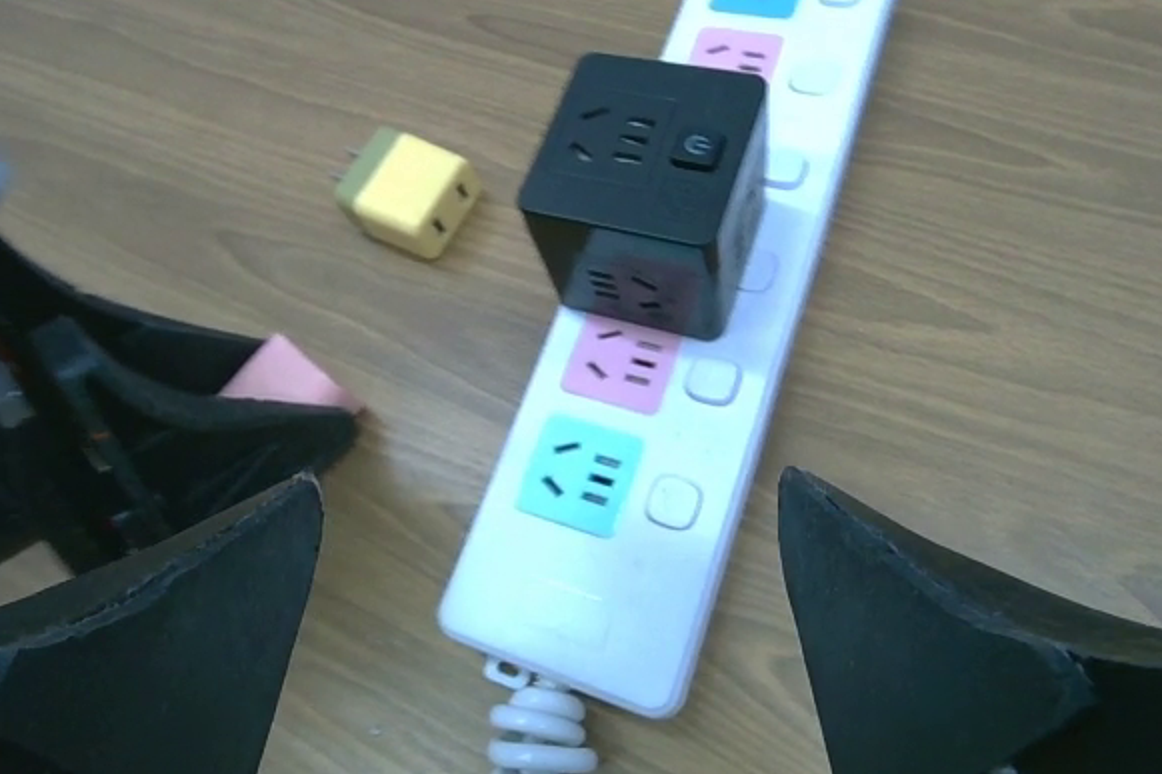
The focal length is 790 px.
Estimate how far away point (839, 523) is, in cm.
11.5
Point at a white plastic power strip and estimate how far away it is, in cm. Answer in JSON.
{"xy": [599, 605], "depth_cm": 23.4}
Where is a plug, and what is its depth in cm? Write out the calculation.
Position in the image: (407, 191)
Endpoints: (351, 164), (462, 219)
Apparent size = √((462 − 351)² + (219 − 164)²) = 124 px
Physical size ≈ 5.1 cm
Distance from the camera = focal length × physical size ÷ apparent size = 790 × 5.1 ÷ 124 = 32.5 cm
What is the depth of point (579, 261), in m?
0.236
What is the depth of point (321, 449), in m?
0.280
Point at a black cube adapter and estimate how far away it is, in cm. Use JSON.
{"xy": [639, 201], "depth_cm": 21.4}
